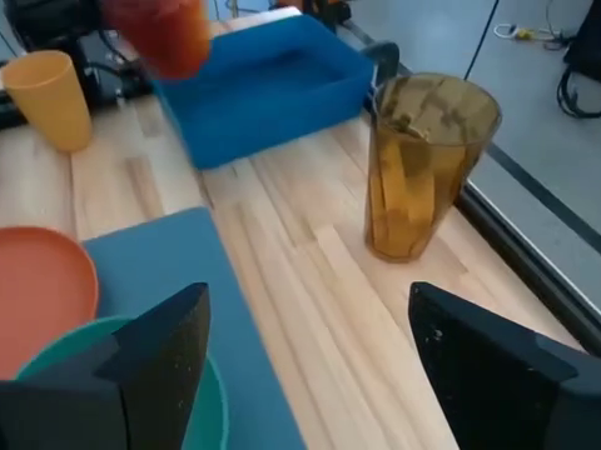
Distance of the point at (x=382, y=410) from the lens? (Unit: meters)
0.312
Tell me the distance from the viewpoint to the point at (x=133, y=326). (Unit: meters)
0.075
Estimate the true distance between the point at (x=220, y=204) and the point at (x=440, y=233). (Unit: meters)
0.233
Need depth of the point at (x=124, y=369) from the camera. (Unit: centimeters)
5.9
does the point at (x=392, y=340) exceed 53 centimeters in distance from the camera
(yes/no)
No.
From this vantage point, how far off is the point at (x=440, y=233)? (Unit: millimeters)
425
